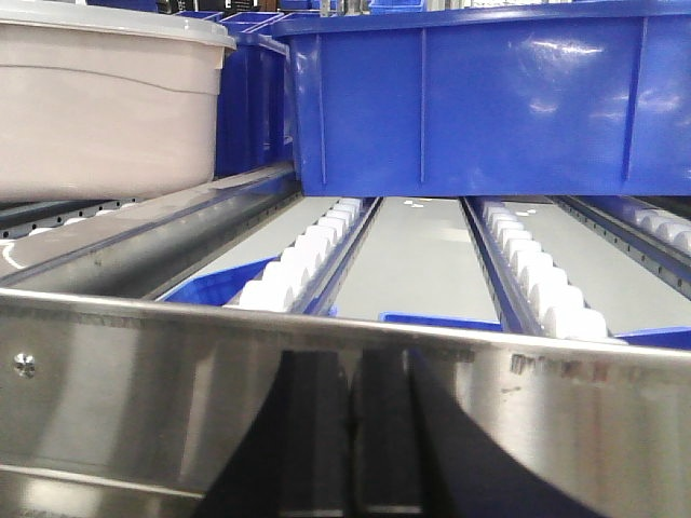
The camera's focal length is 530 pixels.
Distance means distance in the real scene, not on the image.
The vector from the spot at [299, 301] to the spot at [500, 98] has a length of 317 mm.
From the lens, the spot at [185, 371] is about 161 mm away.
The estimated depth of the spot at [341, 108] from the camera is 519 mm.
Looking at the spot at [433, 441] and the spot at [500, 98], what sits nearer the lens is the spot at [433, 441].
The range from the camera to the spot at [577, 478] is 150 mm.
